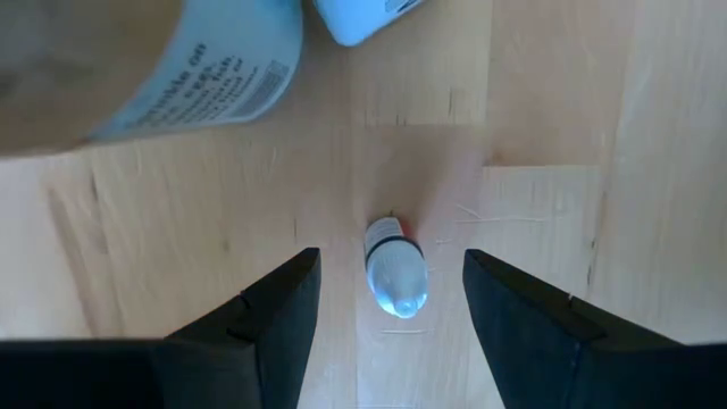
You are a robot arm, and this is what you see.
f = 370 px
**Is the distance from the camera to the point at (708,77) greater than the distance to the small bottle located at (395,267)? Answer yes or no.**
Yes

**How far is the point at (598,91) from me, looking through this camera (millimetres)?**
Somewhere near 127 millimetres.

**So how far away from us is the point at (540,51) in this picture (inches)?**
The point at (540,51) sits about 4.9 inches away.

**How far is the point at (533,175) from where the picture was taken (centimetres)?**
Close to 13.4 centimetres.

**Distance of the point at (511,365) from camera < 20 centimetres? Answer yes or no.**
Yes

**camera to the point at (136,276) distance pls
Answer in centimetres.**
Depth: 14.4 centimetres.

